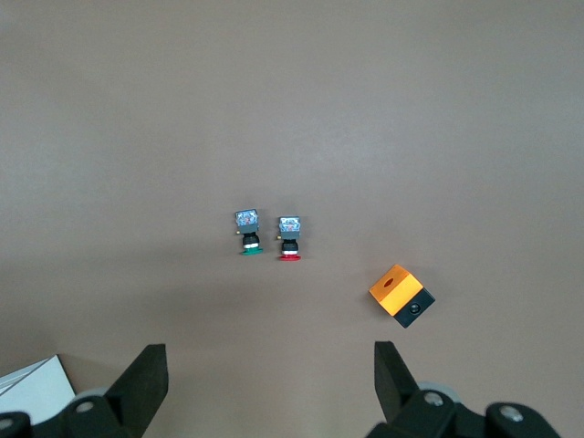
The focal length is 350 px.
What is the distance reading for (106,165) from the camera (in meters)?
0.62

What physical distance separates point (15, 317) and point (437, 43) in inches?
35.59

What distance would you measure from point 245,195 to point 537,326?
61.2 centimetres

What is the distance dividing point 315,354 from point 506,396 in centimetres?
39.1

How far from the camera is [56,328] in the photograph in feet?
2.11

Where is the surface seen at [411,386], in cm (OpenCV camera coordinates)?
(3.8, 5.4, 11.4)

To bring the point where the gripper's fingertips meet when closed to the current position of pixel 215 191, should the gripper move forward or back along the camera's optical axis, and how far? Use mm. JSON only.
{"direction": "forward", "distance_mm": 467}

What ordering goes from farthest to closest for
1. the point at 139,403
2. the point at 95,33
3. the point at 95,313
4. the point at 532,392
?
1. the point at 532,392
2. the point at 95,313
3. the point at 95,33
4. the point at 139,403

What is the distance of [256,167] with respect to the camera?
24.78 inches

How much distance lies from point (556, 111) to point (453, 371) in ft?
1.71

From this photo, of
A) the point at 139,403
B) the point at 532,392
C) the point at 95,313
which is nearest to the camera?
the point at 139,403

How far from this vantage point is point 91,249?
0.63m

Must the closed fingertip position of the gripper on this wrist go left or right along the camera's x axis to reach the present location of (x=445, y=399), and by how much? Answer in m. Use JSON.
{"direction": "right", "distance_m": 0.055}

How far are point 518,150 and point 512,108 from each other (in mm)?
76

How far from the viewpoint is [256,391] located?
0.67 m

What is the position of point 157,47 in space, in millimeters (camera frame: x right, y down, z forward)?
(-235, -297, 602)

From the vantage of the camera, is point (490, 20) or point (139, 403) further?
point (490, 20)

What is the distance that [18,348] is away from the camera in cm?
64.2

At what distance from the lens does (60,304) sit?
0.64 meters

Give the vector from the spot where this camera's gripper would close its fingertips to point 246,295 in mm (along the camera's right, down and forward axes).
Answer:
(-76, 78, 486)

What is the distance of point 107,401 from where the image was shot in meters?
0.11

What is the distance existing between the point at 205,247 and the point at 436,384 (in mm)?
515

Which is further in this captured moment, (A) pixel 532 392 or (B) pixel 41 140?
(A) pixel 532 392

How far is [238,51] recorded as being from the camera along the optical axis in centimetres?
60.7

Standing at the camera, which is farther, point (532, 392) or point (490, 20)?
point (532, 392)

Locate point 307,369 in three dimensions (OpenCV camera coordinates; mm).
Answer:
(25, 283, 669)

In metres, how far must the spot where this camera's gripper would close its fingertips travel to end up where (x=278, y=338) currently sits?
0.52
